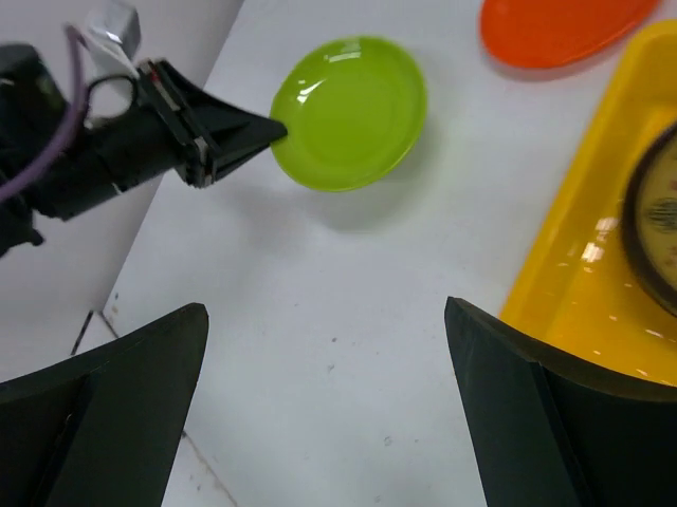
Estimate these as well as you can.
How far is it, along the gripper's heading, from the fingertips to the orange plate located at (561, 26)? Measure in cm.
Looks like 29.0 cm.
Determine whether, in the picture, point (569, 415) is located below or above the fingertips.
Point (569, 415) appears below the fingertips in the picture.
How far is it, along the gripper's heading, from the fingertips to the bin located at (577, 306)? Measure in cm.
Looks like 7.6 cm.
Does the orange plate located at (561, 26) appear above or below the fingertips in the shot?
The orange plate located at (561, 26) appears above the fingertips in the shot.
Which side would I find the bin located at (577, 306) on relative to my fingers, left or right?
Right!
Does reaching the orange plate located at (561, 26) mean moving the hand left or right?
Right, as far as I can tell.
